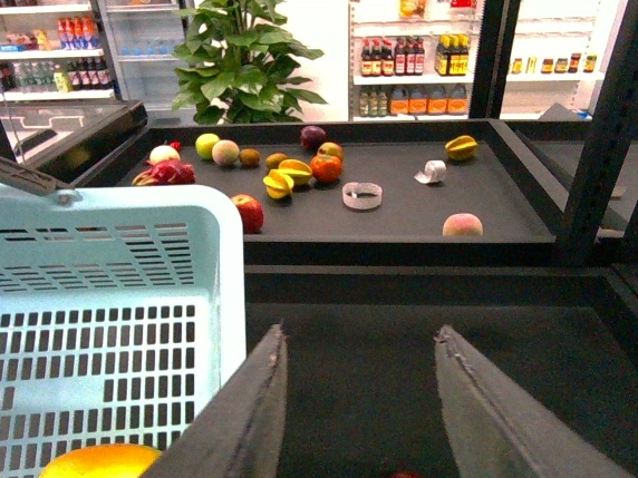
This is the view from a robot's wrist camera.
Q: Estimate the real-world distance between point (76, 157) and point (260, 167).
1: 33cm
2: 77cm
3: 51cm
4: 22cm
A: 3
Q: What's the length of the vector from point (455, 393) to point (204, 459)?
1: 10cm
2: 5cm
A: 2
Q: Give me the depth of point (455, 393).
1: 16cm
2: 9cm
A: 2
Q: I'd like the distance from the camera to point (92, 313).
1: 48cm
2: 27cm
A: 1
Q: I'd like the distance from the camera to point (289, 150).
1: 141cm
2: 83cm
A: 1
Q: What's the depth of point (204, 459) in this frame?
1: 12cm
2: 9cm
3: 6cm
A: 3
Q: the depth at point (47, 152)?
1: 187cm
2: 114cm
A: 2
